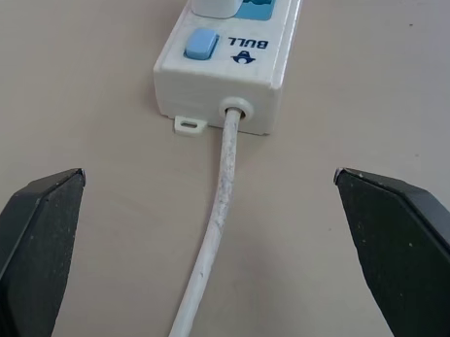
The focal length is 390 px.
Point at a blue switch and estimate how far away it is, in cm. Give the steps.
Position in the image: (200, 44)
Endpoints: (188, 40), (214, 48)
Size in pixels = √((214 - 188)² + (48 - 40)²) = 27 px
Physical size ≈ 1.2 cm
Distance from the camera = focal length × physical size / size in pixels = 390 × 1.2 / 27 = 17.3 cm
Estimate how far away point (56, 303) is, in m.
0.081
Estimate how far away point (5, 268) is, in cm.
6.0
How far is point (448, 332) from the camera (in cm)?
6.1
